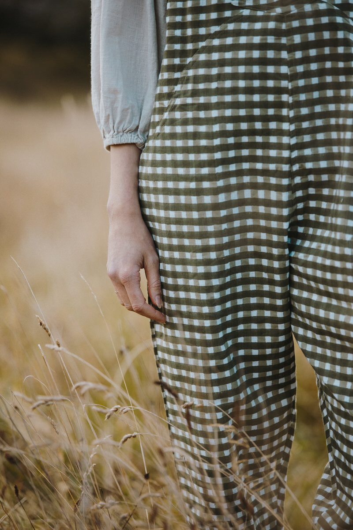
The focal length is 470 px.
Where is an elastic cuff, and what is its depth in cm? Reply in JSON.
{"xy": [124, 140], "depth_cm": 89.1}
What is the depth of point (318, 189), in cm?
77.3
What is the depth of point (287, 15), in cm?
74.5
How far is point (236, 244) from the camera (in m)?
0.84
